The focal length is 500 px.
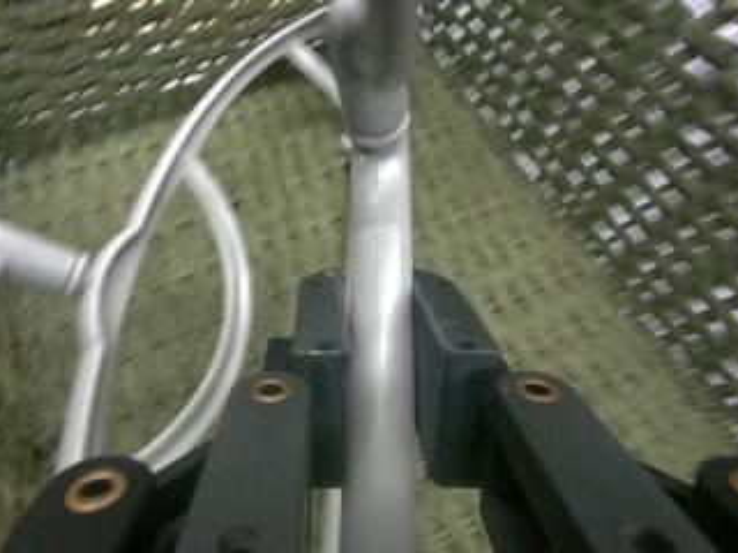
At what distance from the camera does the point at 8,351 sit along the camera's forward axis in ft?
0.58

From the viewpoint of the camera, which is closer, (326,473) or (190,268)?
(326,473)

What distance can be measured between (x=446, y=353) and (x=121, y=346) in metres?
0.17

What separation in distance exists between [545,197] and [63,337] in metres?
0.23

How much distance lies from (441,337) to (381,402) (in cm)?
1.7

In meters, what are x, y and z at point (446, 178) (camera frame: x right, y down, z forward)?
(0.038, -0.049, 0.251)

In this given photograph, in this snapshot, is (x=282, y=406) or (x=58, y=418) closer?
(x=282, y=406)

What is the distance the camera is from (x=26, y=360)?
0.19 meters

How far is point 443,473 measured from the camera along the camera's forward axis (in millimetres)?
81

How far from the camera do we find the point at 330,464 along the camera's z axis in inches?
3.11

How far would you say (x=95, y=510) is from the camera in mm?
52

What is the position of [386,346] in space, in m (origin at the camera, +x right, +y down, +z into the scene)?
(0.003, 0.013, 0.094)

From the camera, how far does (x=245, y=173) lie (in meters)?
0.25

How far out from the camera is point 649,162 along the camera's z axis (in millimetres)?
196

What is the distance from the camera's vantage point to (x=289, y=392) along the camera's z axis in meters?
0.07

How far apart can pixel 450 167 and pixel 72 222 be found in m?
0.18

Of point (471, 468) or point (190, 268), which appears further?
point (190, 268)

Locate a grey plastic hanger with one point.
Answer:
[374, 231]
